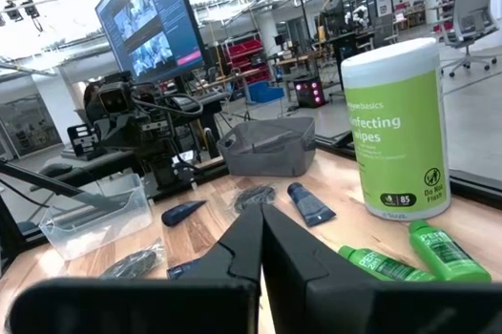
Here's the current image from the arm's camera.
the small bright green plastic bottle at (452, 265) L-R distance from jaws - 20 centimetres to the right
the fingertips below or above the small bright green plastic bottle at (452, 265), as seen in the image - above
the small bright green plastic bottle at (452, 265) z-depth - 29 centimetres
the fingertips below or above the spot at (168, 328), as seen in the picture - above
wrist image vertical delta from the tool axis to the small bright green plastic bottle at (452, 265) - 14 centimetres down
